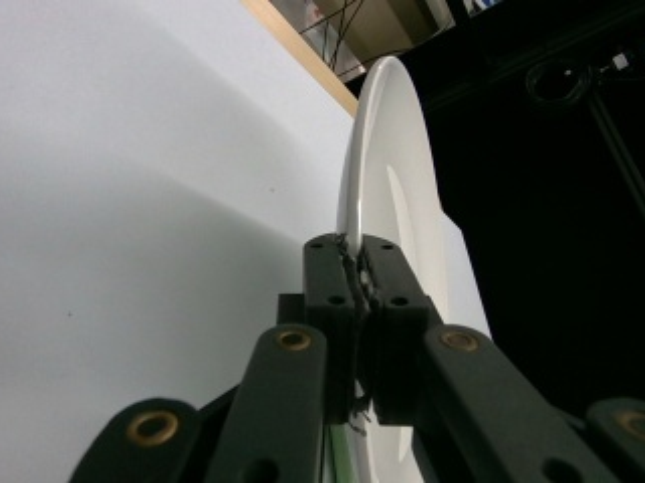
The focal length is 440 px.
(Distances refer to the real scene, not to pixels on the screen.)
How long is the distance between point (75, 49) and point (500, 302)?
3.544 feet

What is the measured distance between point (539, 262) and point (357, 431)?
1.082 m

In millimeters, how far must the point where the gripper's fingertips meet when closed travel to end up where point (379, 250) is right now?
13

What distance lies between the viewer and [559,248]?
3.372 ft

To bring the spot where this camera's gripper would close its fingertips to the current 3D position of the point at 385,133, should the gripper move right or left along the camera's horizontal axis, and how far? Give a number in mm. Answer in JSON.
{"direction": "right", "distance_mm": 25}

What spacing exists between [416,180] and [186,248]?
13.0cm

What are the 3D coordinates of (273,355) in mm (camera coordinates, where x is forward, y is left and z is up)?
(68, 8, -18)

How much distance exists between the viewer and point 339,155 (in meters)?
0.403

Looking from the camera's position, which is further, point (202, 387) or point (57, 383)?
point (202, 387)

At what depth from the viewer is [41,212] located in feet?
0.481

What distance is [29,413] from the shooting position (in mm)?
125

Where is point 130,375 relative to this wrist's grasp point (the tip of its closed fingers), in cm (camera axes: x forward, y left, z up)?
(4.2, 7.7, -4.1)

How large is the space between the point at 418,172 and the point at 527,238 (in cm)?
93.2

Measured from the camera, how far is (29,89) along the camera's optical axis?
158 mm

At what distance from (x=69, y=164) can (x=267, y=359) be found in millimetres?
137

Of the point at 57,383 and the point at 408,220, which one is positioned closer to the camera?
the point at 57,383

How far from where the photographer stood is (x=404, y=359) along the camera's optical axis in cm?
8.4

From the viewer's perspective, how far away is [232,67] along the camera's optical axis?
0.289 m

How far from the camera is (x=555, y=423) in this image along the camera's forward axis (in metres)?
0.054

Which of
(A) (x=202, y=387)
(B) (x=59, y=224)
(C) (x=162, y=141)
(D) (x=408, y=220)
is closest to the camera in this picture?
(B) (x=59, y=224)

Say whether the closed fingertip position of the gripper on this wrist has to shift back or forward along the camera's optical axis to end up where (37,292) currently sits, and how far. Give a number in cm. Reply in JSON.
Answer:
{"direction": "forward", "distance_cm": 2.4}

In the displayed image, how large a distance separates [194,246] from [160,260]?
0.023m

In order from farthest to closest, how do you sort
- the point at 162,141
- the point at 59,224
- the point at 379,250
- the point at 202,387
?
the point at 162,141 > the point at 202,387 > the point at 59,224 > the point at 379,250

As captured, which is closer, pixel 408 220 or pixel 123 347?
pixel 123 347

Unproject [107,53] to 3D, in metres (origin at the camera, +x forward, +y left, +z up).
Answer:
(0.197, 0.098, 0.086)

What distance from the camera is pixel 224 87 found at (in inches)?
10.71

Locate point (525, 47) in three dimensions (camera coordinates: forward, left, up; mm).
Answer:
(1059, -487, 469)
